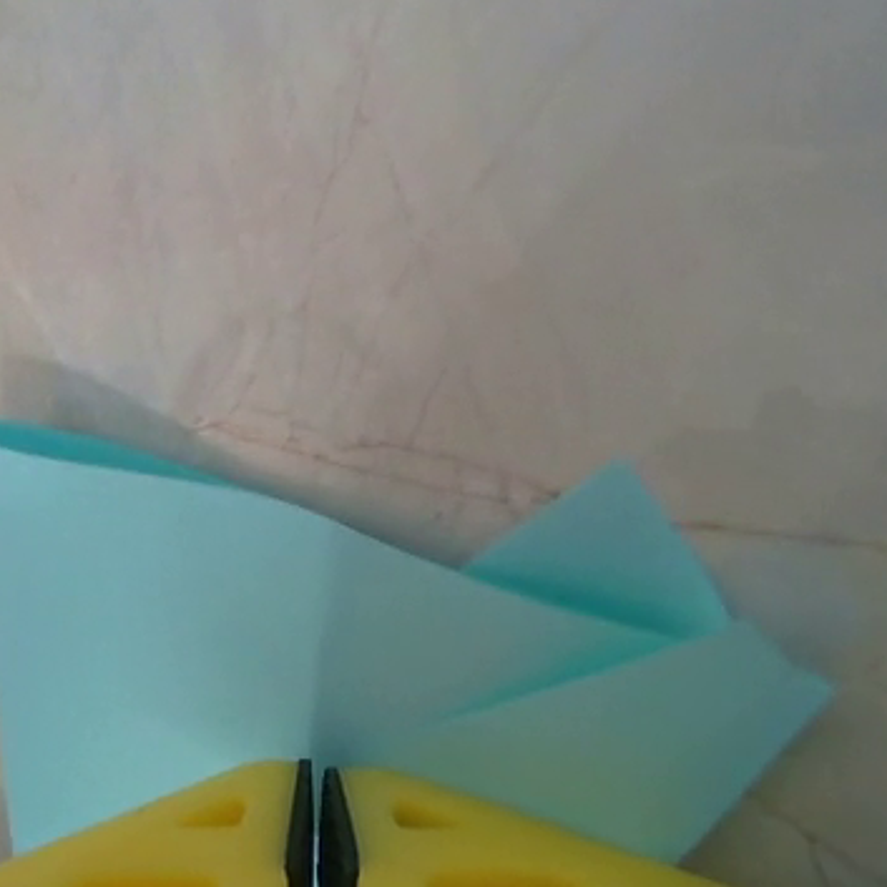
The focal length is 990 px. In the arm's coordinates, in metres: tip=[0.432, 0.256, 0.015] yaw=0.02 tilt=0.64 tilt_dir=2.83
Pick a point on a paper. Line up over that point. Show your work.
Paper: at (192, 611)
Spot straight below the gripper: (337, 798)
Error right in the image ≈ -0.015 m
Error up in the image ≈ 0.017 m
Image right, in the arm's axes = (cos(yaw), sin(yaw)) = (cos(0.02), sin(0.02)) = (1.000, 0.020)
Image up, in the arm's axes = (-sin(yaw), cos(yaw)) = (-0.020, 1.000)
Move = error right × image right + error up × image up = -0.015 × (1.000, 0.020) + 0.017 × (-0.020, 1.000) = (-0.015, 0.017) m
New position = tip + move = (0.432, 0.256) + (-0.015, 0.017) = (0.417, 0.273) m
Distance to move = √((-0.015)² + 0.017²) = 0.023 m
Lined up before the move (within 0.02 m)? 0.023 ≥ 0.02, so no
